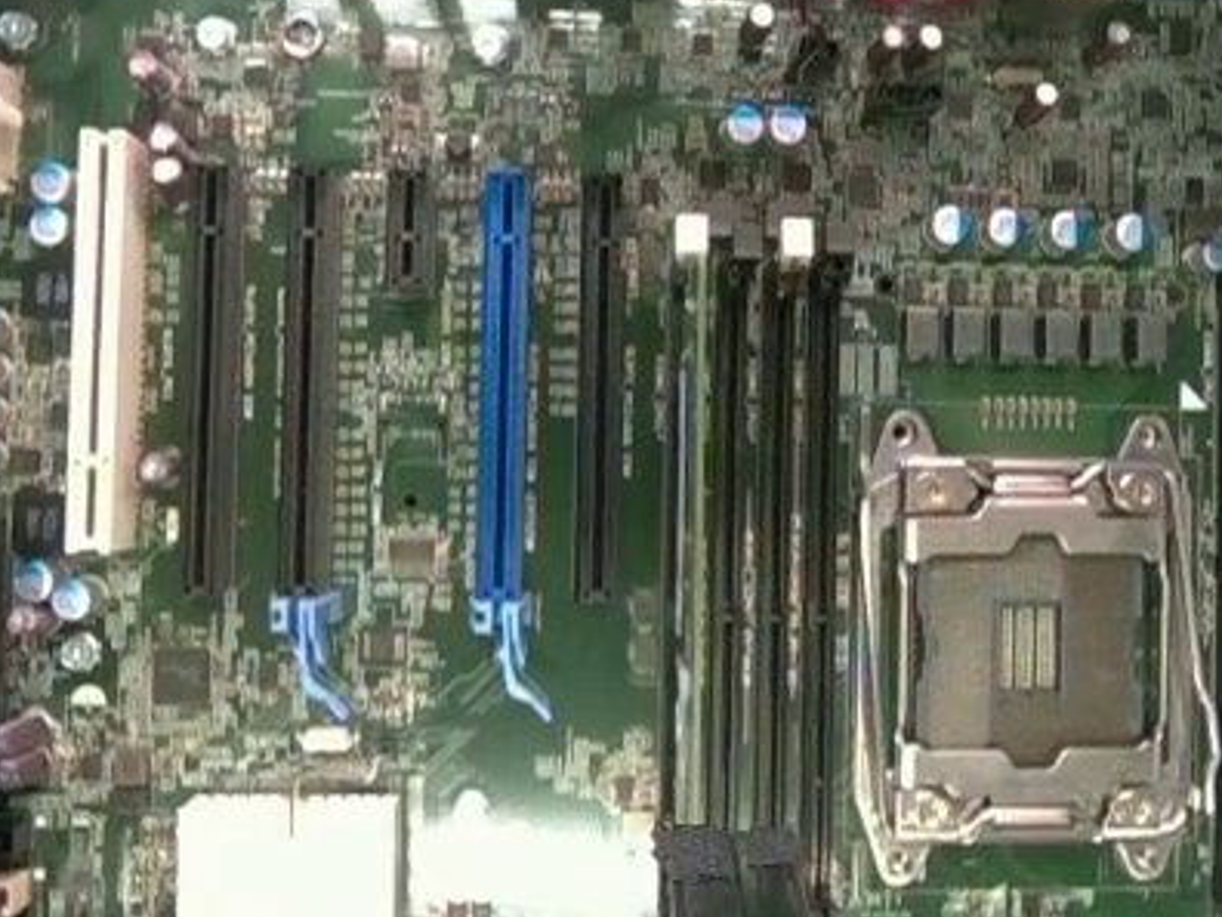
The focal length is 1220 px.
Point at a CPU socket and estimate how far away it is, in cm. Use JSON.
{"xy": [1032, 699], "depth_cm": 26.9}
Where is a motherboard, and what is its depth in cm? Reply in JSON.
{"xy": [544, 430], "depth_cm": 26.5}
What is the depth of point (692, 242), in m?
0.250
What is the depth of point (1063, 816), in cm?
26.7
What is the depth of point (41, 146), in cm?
26.0
